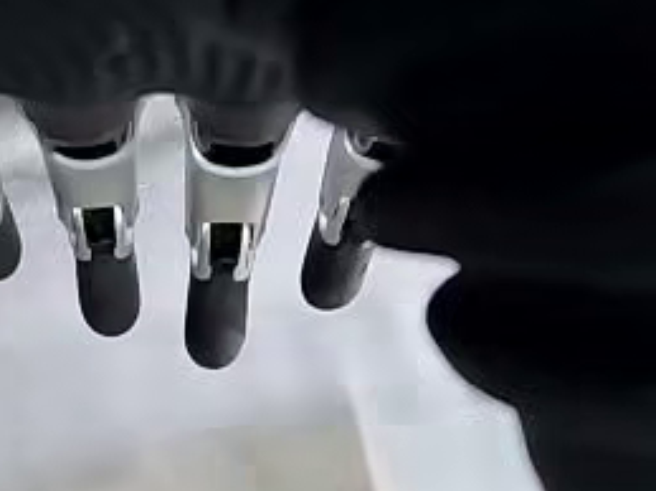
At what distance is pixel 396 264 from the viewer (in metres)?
0.805

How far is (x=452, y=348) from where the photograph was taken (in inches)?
3.07

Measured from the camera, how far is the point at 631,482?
68mm

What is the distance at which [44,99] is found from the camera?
8.1cm

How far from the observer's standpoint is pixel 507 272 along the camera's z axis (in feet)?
0.222

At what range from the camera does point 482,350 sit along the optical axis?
73 millimetres

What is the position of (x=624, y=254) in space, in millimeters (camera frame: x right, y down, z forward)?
(20, 1, 59)

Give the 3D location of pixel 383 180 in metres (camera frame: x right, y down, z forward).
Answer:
(0.004, -0.005, 0.073)

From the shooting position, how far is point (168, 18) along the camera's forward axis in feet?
0.228

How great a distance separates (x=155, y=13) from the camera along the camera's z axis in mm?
69

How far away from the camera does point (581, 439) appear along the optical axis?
0.069 meters
